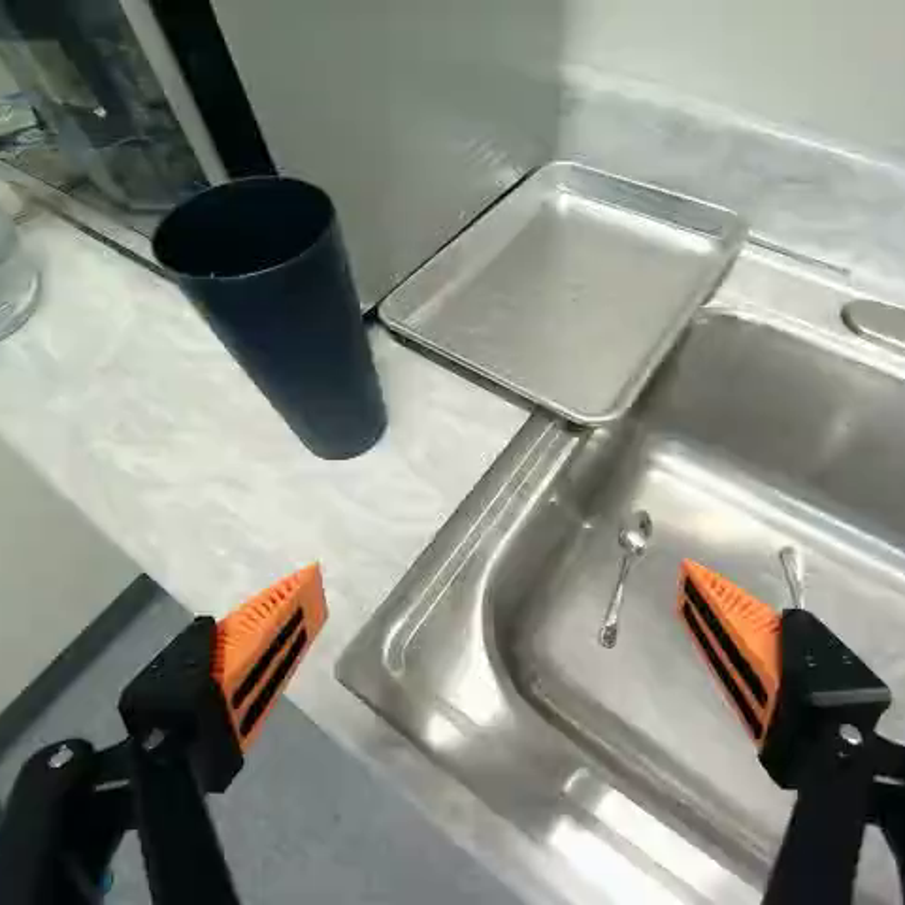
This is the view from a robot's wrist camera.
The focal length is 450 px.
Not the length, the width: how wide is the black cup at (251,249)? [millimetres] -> Maybe 80 millimetres.
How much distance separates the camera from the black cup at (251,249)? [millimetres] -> I'd estimate 261 millimetres.
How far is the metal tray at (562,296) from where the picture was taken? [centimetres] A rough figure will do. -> Roughly 43 centimetres.
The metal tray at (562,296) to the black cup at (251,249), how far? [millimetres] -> Looks like 272 millimetres.
